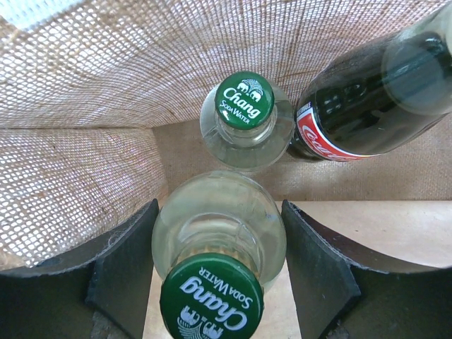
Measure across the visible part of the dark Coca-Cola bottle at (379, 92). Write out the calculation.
True size ~ 4.5 cm
Opposite edges: (358, 48), (404, 143)
Apparent size = sqrt((404 - 358)**2 + (143 - 48)**2) = 106 px
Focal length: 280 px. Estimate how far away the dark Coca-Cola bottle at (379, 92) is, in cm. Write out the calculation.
Distance from the camera = focal length * true size / apparent size = 280 * 4.5 / 106 = 11.9 cm
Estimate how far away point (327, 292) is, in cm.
7.9
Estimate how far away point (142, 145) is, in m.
0.244
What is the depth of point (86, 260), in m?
0.076
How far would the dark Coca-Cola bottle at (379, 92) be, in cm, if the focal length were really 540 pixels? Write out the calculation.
Distance from the camera = focal length * true size / apparent size = 540 * 4.5 / 106 = 22.9 cm
